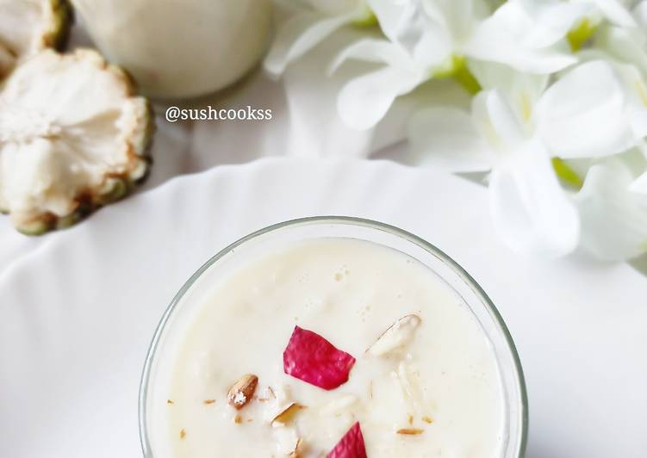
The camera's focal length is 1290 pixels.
Jaw opening for the white flower petal at (532, 205)? No need to be exact. about 2cm
Would the clear glass bowl at (325, 230) make it through a 10cm-wide passage? yes
From this vantage point, how far off is the sliced almond at (395, 336)? No need to be exact. about 26cm
